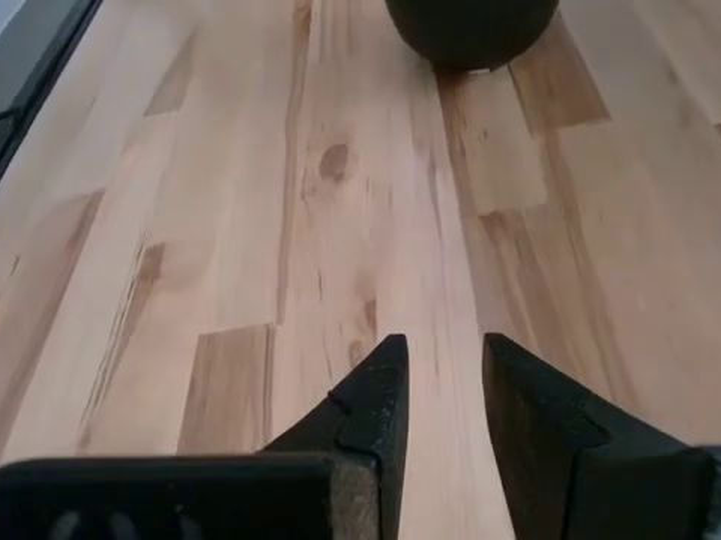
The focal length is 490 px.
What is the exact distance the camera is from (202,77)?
0.381 m

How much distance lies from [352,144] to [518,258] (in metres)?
0.127

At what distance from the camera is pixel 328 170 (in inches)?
11.22

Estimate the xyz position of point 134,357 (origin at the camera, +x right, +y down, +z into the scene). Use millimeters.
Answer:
(-109, 43, 245)

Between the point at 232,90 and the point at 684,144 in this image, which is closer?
the point at 684,144

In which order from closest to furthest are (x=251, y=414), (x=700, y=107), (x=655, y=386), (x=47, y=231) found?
(x=655, y=386), (x=251, y=414), (x=700, y=107), (x=47, y=231)

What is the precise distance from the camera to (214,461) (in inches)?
1.45

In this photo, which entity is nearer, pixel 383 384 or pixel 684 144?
pixel 383 384

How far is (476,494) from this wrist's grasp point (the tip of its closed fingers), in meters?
0.089

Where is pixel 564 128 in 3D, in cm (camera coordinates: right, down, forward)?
(11.0, -7.7, 25.5)

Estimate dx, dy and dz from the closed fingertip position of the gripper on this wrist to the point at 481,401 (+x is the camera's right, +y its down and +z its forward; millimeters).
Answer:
(28, 32, 79)

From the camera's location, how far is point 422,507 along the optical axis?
0.171 metres

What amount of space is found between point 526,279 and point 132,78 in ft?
1.182

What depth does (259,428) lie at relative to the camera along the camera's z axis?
0.206 metres

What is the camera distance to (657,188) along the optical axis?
21.9cm

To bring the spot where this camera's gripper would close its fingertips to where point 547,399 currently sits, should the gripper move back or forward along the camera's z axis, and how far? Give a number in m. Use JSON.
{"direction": "back", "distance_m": 0.037}

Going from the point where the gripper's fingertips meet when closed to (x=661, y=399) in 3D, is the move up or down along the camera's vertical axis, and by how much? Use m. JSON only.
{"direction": "down", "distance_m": 0.028}

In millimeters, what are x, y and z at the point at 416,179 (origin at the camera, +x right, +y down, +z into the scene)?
(31, -49, 262)

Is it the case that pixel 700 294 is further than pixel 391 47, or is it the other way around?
pixel 391 47

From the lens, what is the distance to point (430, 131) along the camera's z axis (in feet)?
0.922

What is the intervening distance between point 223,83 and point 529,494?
36.5cm

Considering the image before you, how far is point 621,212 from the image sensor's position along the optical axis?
21.7 cm

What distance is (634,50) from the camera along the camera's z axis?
0.275m

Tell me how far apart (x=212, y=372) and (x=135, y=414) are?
3.8 centimetres

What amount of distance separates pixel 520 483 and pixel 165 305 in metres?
0.220

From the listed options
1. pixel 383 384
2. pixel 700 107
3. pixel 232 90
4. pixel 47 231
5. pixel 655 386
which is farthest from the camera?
pixel 232 90

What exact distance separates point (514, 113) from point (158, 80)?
282mm
